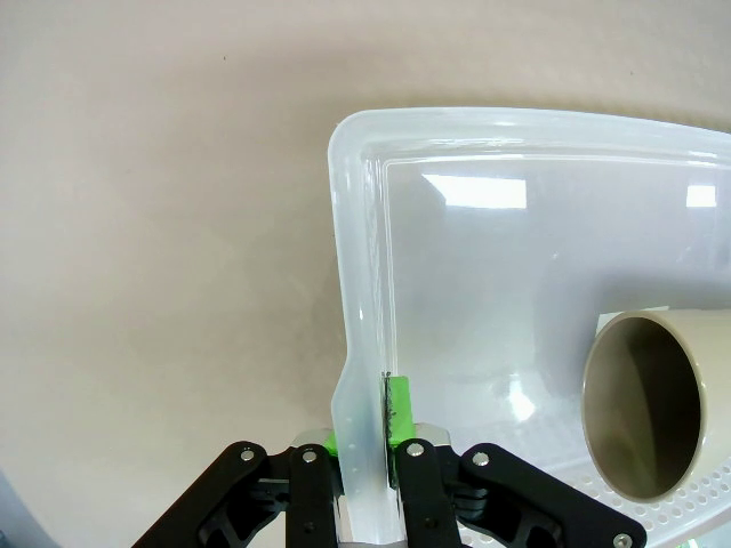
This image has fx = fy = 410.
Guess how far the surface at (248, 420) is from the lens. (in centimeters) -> About 21.3 centimeters.
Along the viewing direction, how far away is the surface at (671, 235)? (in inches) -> About 6.5 inches.
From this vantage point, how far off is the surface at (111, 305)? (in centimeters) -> Maybe 18.9 centimeters.
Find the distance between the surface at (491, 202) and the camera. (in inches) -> It's roughly 6.4 inches from the lens.
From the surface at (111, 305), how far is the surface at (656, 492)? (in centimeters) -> Around 28.0 centimeters.
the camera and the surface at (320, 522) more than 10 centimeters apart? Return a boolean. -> false
